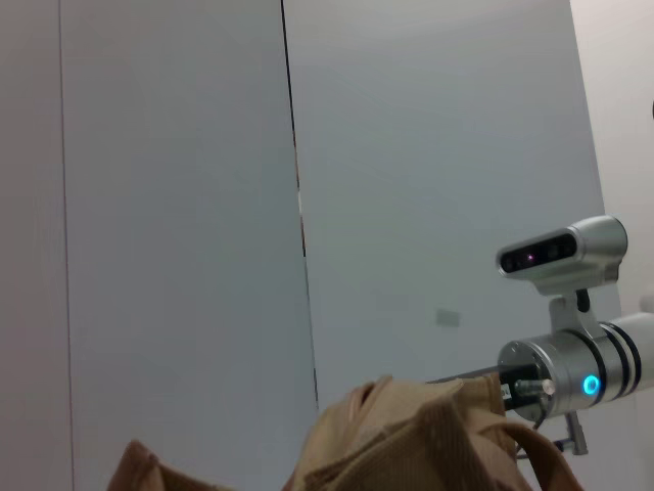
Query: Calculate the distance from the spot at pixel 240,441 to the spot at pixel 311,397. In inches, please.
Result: 6.6 inches
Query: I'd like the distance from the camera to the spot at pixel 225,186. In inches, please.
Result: 30.9 inches
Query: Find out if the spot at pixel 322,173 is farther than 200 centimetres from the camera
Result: no
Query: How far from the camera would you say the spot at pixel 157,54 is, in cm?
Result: 71.9 centimetres
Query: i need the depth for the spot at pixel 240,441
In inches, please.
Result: 29.0 inches
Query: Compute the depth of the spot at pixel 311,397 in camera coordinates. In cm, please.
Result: 88.0 centimetres
